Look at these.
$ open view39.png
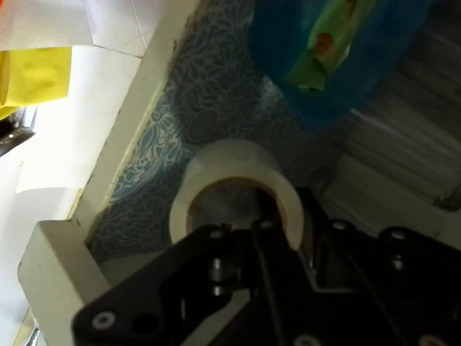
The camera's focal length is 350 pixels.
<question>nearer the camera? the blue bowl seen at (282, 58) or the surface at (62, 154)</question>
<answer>The blue bowl seen at (282, 58).</answer>
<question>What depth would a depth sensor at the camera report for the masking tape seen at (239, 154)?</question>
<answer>16.1 cm.</answer>
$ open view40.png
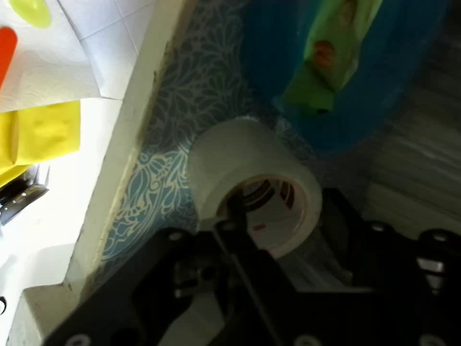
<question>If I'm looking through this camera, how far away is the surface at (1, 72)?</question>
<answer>40.8 cm.</answer>
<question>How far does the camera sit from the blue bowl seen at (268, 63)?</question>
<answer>16.3 cm.</answer>
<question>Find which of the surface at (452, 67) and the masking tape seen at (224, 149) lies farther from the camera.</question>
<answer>The surface at (452, 67).</answer>
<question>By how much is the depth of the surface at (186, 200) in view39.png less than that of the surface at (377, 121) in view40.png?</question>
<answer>5.1 cm.</answer>
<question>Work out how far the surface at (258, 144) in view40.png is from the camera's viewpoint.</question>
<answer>17.3 cm.</answer>
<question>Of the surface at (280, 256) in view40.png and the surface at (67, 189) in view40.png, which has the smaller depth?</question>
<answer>The surface at (280, 256) in view40.png.</answer>
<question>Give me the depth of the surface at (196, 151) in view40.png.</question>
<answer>18.2 cm.</answer>
